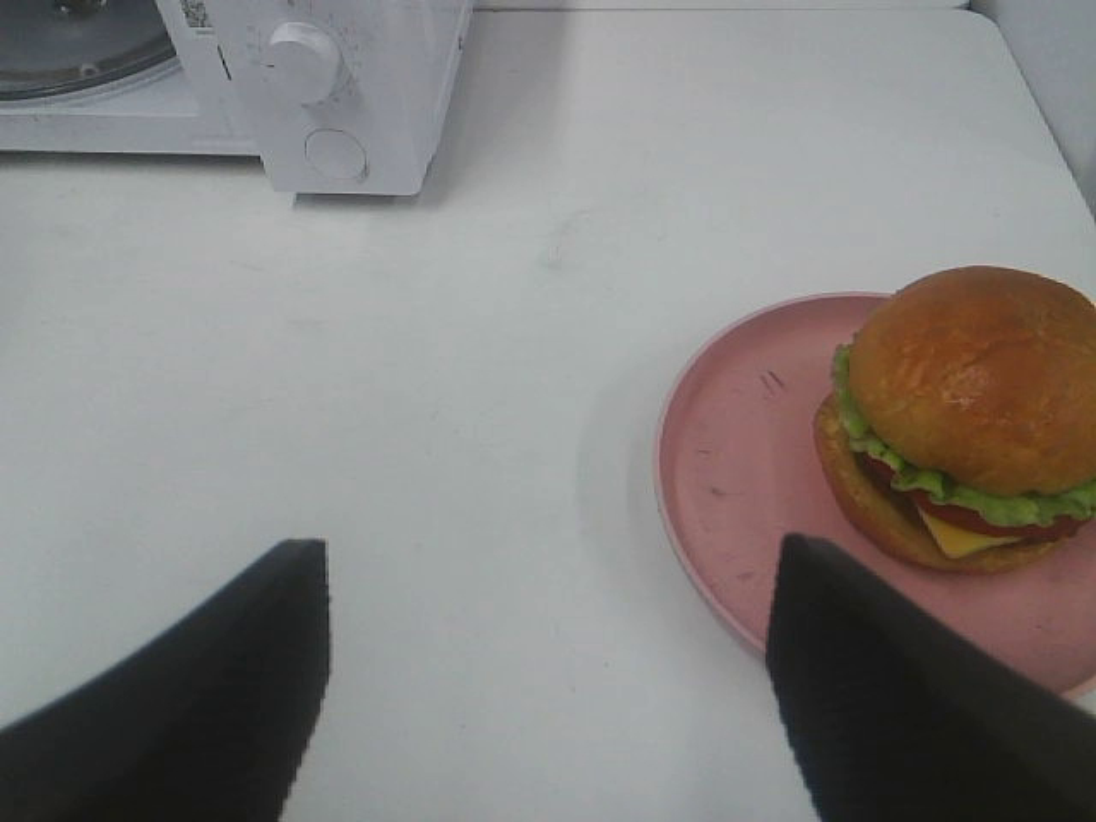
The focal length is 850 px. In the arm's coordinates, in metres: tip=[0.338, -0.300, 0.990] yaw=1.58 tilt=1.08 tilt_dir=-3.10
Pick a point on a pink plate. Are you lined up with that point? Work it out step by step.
Pink plate: pixel (735, 464)
Spot straight below the gripper: below the picture
Offset right in the picture ≈ 0.080 m
Offset up in the picture ≈ 0.169 m
Picture right, in the arm's axes = (cos(yaw), sin(yaw)) = (cos(1.58), sin(1.58)) = (-0.009, 1.000)
Picture up, in the arm's axes = (-sin(yaw), cos(yaw)) = (-1.000, -0.009)
Move = offset right × picture right + offset up × picture up = 0.080 × (-0.009, 1.000) + 0.169 × (-1.000, -0.009) = (-0.170, 0.078) m
Target = tip + move = (0.338, -0.300) + (-0.170, 0.078) = (0.168, -0.222) m
Distance to move = √((-0.170)² + 0.078²) = 0.187 m
Lined up (within 0.02 m)? 0.187 ≥ 0.02, so no
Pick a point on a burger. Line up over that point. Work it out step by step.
Burger: pixel (966, 413)
Spot straight below the gripper: below the picture
Offset right in the picture ≈ 0.137 m
Offset up in the picture ≈ 0.123 m
Picture right, in the arm's axes = (cos(yaw), sin(yaw)) = (cos(1.58), sin(1.58)) = (-0.009, 1.000)
Picture up, in the arm's axes = (-sin(yaw), cos(yaw)) = (-1.000, -0.009)
Move = offset right × picture right + offset up × picture up = 0.137 × (-0.009, 1.000) + 0.123 × (-1.000, -0.009) = (-0.124, 0.136) m
Target = tip + move = (0.338, -0.300) + (-0.124, 0.136) = (0.214, -0.164) m
Distance to move = √((-0.124)² + 0.136²) = 0.184 m
Lined up to begin with (within 0.02 m)? 0.184 ≥ 0.02, so no
